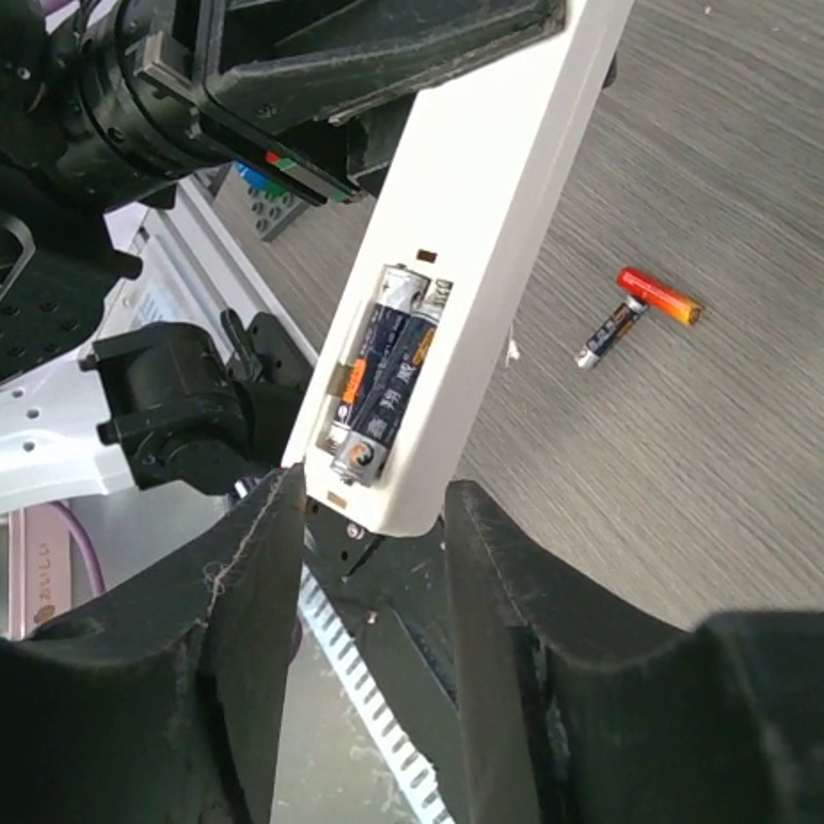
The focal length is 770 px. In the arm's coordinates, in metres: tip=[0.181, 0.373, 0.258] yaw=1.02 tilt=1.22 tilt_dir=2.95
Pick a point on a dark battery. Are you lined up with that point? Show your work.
Dark battery: pixel (358, 461)
Going straight down, the gripper lands at: (776, 524)
Error right in the picture ≈ -0.016 m
Error up in the picture ≈ 0.008 m
Picture right, in the arm's axes = (cos(yaw), sin(yaw)) = (cos(1.02), sin(1.02)) = (0.523, 0.852)
Picture up, in the arm's axes = (-sin(yaw), cos(yaw)) = (-0.852, 0.523)
Move = error right × picture right + error up × picture up = -0.016 × (0.523, 0.852) + 0.008 × (-0.852, 0.523) = (-0.015, -0.009) m
New position = tip + move = (0.181, 0.373) + (-0.015, -0.009) = (0.166, 0.364) m
Distance to move = √((-0.015)² + (-0.009)²) = 0.017 m
Lined up (within 0.02 m)? 0.017 < 0.02, so yes
